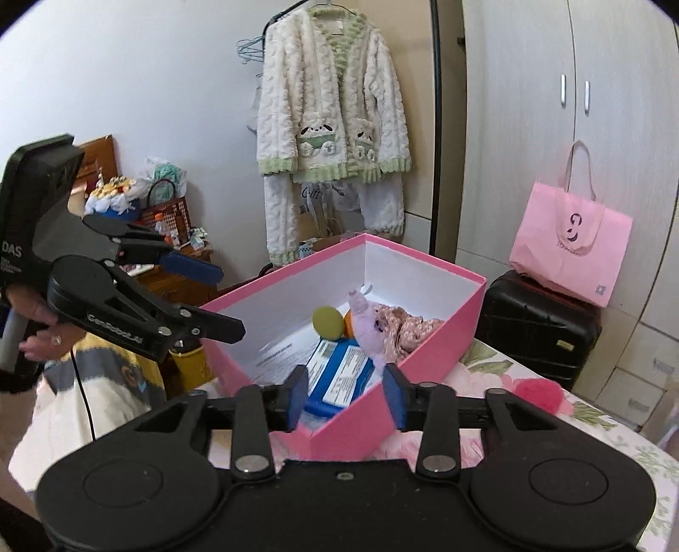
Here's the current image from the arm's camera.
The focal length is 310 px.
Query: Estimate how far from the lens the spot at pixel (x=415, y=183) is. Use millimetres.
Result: 1204 mm, roughly.
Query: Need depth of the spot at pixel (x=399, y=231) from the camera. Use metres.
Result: The camera is 1.338 m from the spot at pixel (x=399, y=231).
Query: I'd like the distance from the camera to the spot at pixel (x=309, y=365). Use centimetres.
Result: That's 37.3 cm.
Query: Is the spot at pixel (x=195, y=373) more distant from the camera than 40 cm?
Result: yes
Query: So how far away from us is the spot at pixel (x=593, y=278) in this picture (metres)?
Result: 0.626 m from the camera.
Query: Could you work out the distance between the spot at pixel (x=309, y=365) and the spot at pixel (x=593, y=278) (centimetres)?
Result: It's about 74.1 cm.
